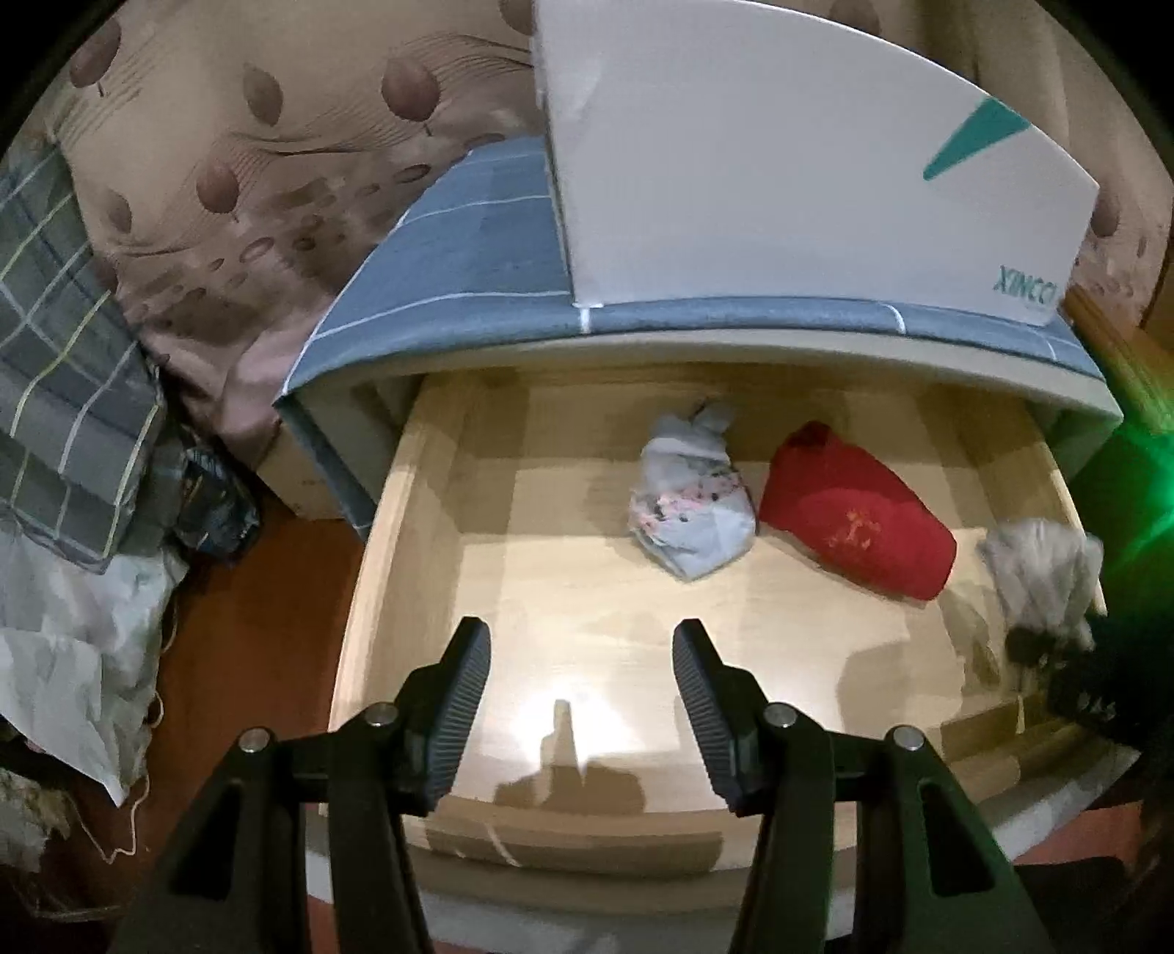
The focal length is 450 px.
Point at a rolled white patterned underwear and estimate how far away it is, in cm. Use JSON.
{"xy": [690, 505], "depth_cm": 23.4}
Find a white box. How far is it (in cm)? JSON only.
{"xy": [771, 161], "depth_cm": 11.4}
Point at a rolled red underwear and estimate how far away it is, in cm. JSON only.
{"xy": [858, 514], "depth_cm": 21.8}
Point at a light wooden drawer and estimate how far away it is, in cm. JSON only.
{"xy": [412, 529], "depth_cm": 21.3}
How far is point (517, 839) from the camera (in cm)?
12.7
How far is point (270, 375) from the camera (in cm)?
49.5
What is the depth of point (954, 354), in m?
0.142
